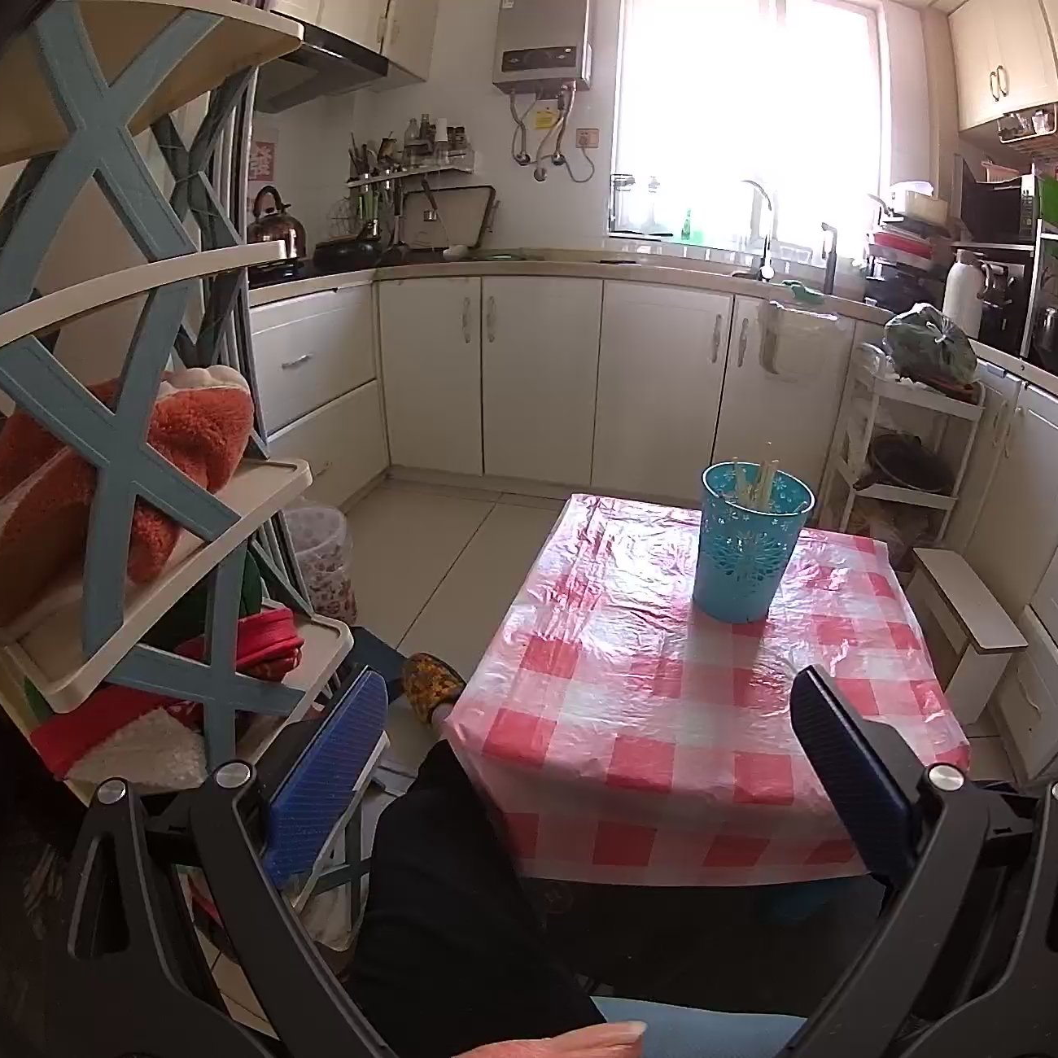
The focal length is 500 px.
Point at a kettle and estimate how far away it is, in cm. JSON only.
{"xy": [274, 225], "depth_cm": 111.2}
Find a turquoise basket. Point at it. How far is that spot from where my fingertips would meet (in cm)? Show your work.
Where the fingertips would meet: pixel (584, 659), depth ≈ 13.1 cm
Turquoise basket: pixel (745, 548), depth ≈ 51.5 cm
Ahead = object depth - fingertip depth = 51.5 - 13.1 = 38.4 cm
Right of the fingertips ≈ 16.9 cm
Down from the fingertips ≈ -1.3 cm
Total distance = √(ahead² + right² + down²) = √(38.4² + 16.9² + (-1.3)²) = 42.0 cm
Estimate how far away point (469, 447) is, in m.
1.64
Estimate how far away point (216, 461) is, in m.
0.25
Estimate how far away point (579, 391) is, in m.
1.48
